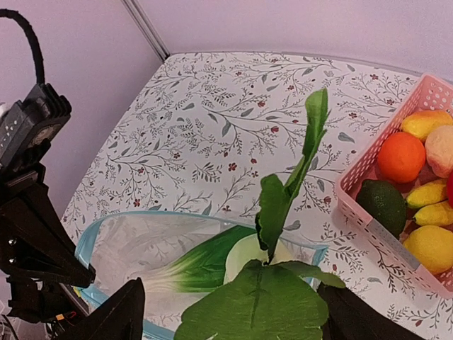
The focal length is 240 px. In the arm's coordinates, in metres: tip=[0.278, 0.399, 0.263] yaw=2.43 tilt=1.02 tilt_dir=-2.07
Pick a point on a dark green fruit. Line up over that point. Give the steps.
Dark green fruit: at (378, 196)
Going straight down, the gripper lands at: (230, 292)
Offset right in the picture: about 0.133 m
Offset up in the picture: about 0.099 m
Picture right, in the arm's axes = (cos(yaw), sin(yaw)) = (cos(2.43), sin(2.43)) = (-0.757, 0.653)
Picture up, in the arm's axes = (-sin(yaw), cos(yaw)) = (-0.653, -0.757)
Move = offset right * picture right + offset up * picture up = 0.133 * (-0.757, 0.653) + 0.099 * (-0.653, -0.757) = (-0.165, 0.012) m
Target = tip + move = (0.278, 0.399) + (-0.165, 0.012) = (0.113, 0.411) m
Length of the move = sqrt((-0.165)^2 + 0.012^2) = 0.165 m
Lined up before moving (within 0.02 m)? 0.165 >= 0.02, so no
